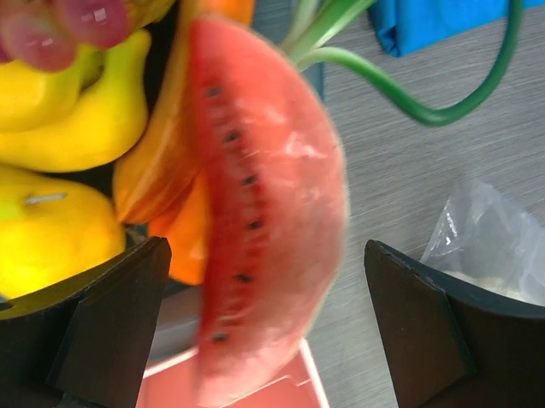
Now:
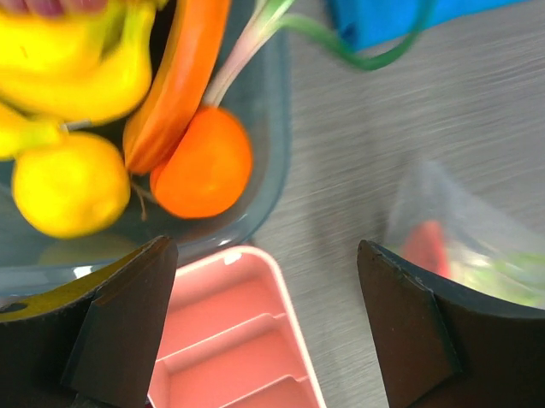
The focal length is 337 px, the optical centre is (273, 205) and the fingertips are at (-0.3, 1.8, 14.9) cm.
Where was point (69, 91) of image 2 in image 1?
[39, 142]
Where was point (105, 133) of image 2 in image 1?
[88, 181]
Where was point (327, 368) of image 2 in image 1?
[342, 396]
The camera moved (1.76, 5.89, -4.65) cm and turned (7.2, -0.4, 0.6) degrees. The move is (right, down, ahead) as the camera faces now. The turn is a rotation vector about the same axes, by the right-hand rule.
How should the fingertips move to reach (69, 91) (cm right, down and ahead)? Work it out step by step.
Same point in image 1: (39, 142)
Lens distortion: small
With the camera's turn undone = (39, 142) rotated by (-7.2, 0.4, -0.6) degrees = (45, 188)
Disparity in y = 188 − 91 = 97 px
Pixels from centre = 188 − 205 = -17 px
Depth = (focal length × move down − pixels from centre × move ahead) ÷ disparity = (337 × 5.89 − (-17) × (-4.65)) ÷ 97 = (1984.93 − 79.05) ÷ 97 = 1905.88 ÷ 97 = 19.6 cm
Right of the camera ≈ -12.0 cm
Down from the camera ≈ -6.7 cm
From the fingertips = (right, down, depth) − fingertips = (-12.0, -6.7, 19.6) − (-0.3, 1.8, 14.9) = (-11.7, -8.5, 4.7) cm
Between the fingers? no
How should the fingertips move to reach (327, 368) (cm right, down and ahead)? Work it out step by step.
Same point in image 1: (342, 396)
Lens distortion: small
With the camera's turn undone = (342, 396) rotated by (-7.2, 0.4, -0.6) degrees = (353, 456)
Disparity in y = 456 − 368 = 88 px
Pixels from centre = 456 − 205 = 251 px
Depth = (focal length × move down − pixels from centre × move ahead) ÷ disparity = (337 × 5.89 − 251 × (-4.65)) ÷ 88 = (1984.93 − (-1167.15)) ÷ 88 = 3152.08 ÷ 88 = 35.8 cm
Right of the camera ≈ 5.7 cm
Down from the camera ≈ 17.5 cm
From the fingertips = (right, down, depth) − fingertips = (5.7, 17.5, 35.8) − (-0.3, 1.8, 14.9) = (6.0, 15.7, 20.9) cm
Between the fingers? no
